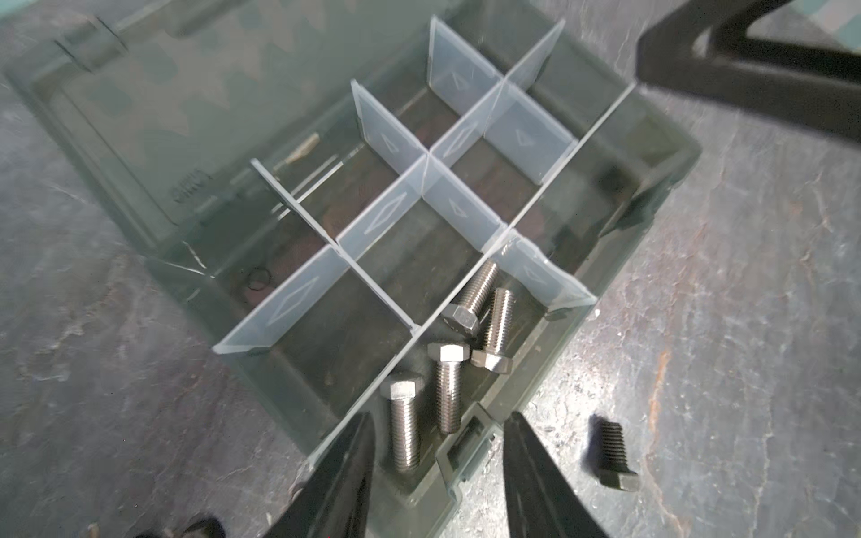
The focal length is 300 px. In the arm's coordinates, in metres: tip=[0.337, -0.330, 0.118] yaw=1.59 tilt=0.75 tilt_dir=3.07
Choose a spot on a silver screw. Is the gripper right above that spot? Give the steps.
Silver screw: pixel (450, 355)
Spot straight below the gripper: (420, 395)
Error right in the picture: about 0.017 m
Error up in the picture: about 0.022 m
Picture right, in the arm's axes = (cos(yaw), sin(yaw)) = (cos(1.59), sin(1.59)) = (-0.019, 1.000)
Picture up, in the arm's axes = (-sin(yaw), cos(yaw)) = (-1.000, -0.019)
Move = error right * picture right + error up * picture up = 0.017 * (-0.019, 1.000) + 0.022 * (-1.000, -0.019) = (-0.022, 0.017) m
New position = tip + move = (0.337, -0.330) + (-0.022, 0.017) = (0.315, -0.313) m
Distance to move = sqrt((-0.022)^2 + 0.017^2) = 0.028 m
Lined up (within 0.02 m)? 0.028 >= 0.02, so no
